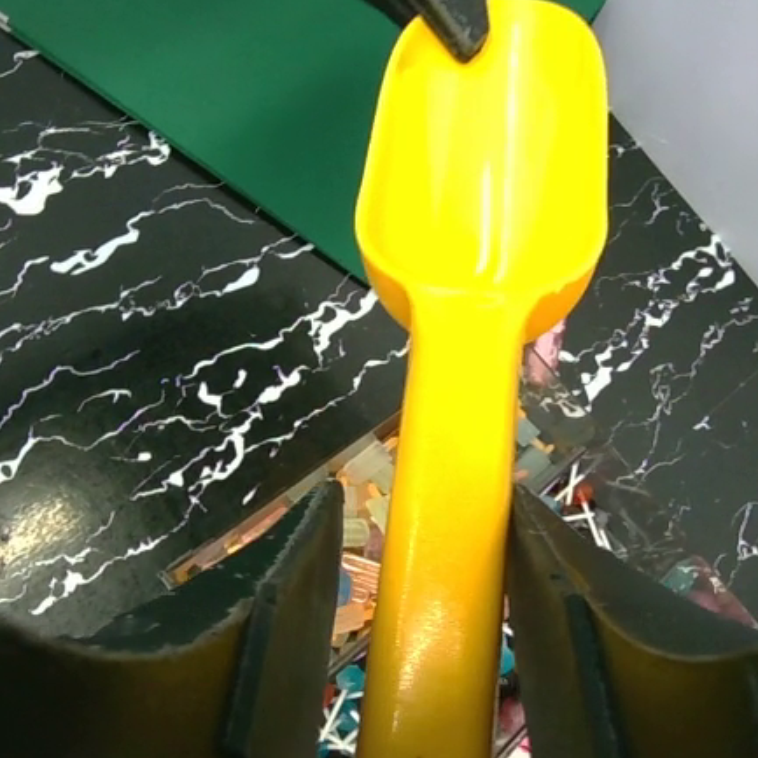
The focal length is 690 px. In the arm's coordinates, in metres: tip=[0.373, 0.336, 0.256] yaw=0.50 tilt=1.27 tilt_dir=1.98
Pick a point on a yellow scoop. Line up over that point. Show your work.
Yellow scoop: at (461, 200)
Where the gripper would land: (418, 499)
Gap right in the image ≈ 0.008 m
Gap up in the image ≈ 0.075 m
Image right, in the arm's axes = (cos(yaw), sin(yaw)) = (cos(0.50), sin(0.50)) = (0.878, 0.479)
Image up, in the arm's axes = (-sin(yaw), cos(yaw)) = (-0.479, 0.878)
Move = gap right · image right + gap up · image up = 0.008 · (0.878, 0.479) + 0.075 · (-0.479, 0.878) = (-0.029, 0.070) m
New position = tip + move = (0.373, 0.336) + (-0.029, 0.070) = (0.344, 0.406) m
Length of the move = √((-0.029)² + 0.070²) = 0.076 m
Lined up before moving (within 0.02 m)? 0.076 ≥ 0.02, so no
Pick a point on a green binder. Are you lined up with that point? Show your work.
Green binder: at (254, 77)
Where the gripper would land: (418, 499)
Gap right in the image ≈ -0.055 m
Gap up in the image ≈ 0.338 m
Image right, in the arm's axes = (cos(yaw), sin(yaw)) = (cos(0.50), sin(0.50)) = (0.878, 0.479)
Image up, in the arm's axes = (-sin(yaw), cos(yaw)) = (-0.479, 0.878)
Move = gap right · image right + gap up · image up = -0.055 · (0.878, 0.479) + 0.338 · (-0.479, 0.878) = (-0.210, 0.270) m
New position = tip + move = (0.373, 0.336) + (-0.210, 0.270) = (0.163, 0.606) m
Length of the move = √((-0.210)² + 0.270²) = 0.342 m
Lined up (within 0.02 m)? 0.342 ≥ 0.02, so no
